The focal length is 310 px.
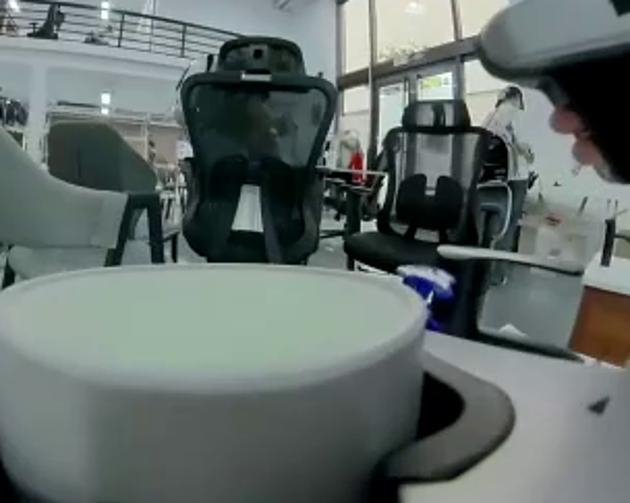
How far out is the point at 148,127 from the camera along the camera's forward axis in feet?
16.211

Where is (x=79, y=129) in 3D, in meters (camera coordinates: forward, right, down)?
(0.702, -0.688, -0.347)

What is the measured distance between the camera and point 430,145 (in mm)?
1570

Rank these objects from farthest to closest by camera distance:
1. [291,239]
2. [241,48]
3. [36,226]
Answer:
[291,239] > [241,48] > [36,226]

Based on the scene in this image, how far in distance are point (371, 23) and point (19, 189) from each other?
600.9 cm

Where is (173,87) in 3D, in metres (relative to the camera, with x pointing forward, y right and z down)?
(4.876, -2.533, -3.048)

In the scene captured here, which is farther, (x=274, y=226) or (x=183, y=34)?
(x=183, y=34)

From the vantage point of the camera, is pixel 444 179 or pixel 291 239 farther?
pixel 444 179

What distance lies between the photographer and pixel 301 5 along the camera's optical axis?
16.792ft

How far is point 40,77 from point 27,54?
531 millimetres

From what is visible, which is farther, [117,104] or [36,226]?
[117,104]

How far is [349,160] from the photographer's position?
16.873ft

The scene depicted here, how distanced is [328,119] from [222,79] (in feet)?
1.194

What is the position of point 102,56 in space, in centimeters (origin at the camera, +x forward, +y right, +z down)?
(373.5, -344.1, -325.4)

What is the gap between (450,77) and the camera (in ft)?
13.451

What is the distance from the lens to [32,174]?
1.244ft

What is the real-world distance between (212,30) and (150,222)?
5937 mm

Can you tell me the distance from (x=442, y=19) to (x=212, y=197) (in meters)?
4.791

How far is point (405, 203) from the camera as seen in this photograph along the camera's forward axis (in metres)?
1.618

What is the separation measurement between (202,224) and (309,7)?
6216 mm

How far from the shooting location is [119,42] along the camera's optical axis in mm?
3915

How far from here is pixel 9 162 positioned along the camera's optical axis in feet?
1.155

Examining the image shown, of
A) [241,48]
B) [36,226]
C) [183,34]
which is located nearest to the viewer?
[36,226]
